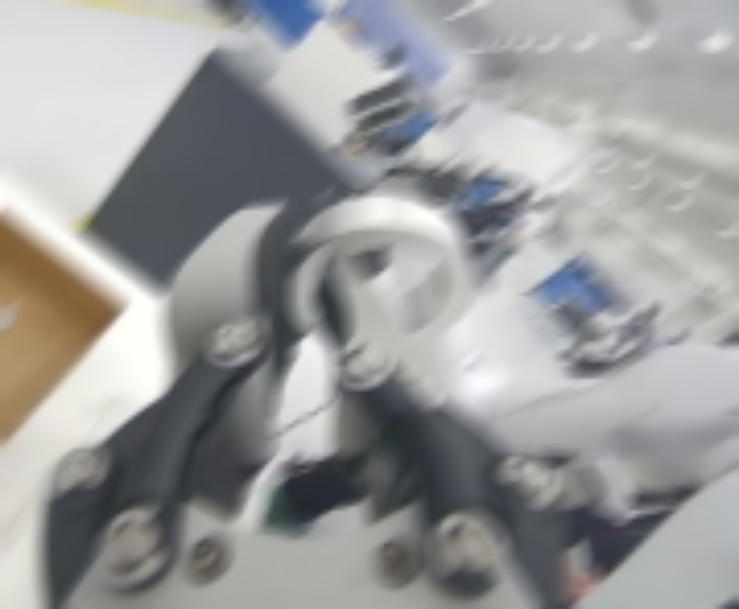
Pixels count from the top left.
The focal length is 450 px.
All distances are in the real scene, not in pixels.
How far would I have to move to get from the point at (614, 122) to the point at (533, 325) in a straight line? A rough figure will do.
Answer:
3.2 m
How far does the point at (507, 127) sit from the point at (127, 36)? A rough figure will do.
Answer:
5.3 m
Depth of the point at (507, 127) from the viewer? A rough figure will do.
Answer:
6.6 m
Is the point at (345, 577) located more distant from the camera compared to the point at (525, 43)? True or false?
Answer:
false
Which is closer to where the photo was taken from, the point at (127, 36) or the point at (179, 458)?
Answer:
the point at (179, 458)
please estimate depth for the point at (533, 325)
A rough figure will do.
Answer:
6.3 m
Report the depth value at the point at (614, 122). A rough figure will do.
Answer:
6.6 m
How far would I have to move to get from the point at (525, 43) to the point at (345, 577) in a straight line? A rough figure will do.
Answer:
8.2 m
